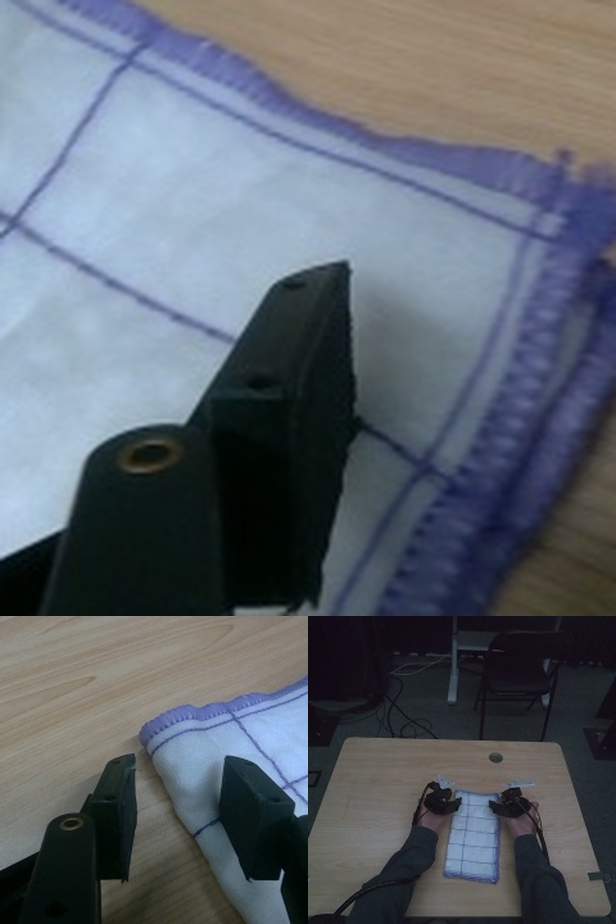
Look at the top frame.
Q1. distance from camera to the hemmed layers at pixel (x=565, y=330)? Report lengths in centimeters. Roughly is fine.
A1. Estimated at 11 cm.

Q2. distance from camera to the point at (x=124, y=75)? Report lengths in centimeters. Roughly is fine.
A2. Estimated at 15 cm.

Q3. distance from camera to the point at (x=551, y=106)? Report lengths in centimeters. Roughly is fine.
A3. Estimated at 13 cm.

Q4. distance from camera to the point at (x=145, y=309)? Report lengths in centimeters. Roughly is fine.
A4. Estimated at 13 cm.

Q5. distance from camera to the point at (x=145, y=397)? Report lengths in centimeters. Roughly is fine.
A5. Estimated at 10 cm.

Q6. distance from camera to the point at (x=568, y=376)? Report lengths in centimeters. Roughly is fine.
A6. Estimated at 11 cm.

